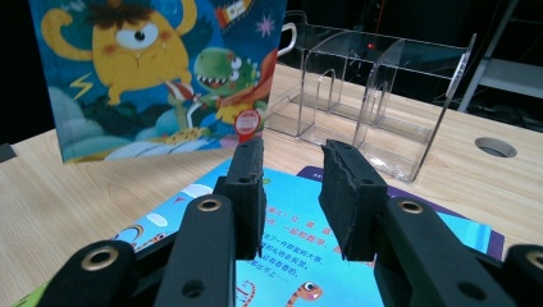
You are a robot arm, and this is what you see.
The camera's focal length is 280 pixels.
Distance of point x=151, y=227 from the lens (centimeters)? 26.2
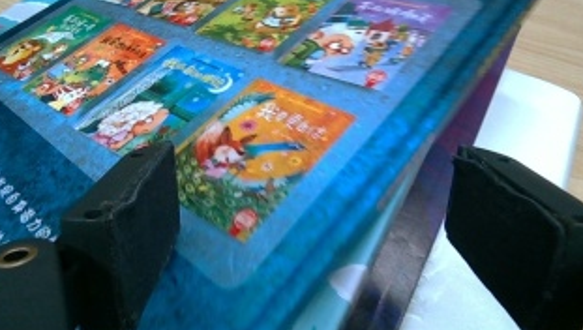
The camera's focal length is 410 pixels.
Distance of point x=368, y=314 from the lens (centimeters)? 12.1
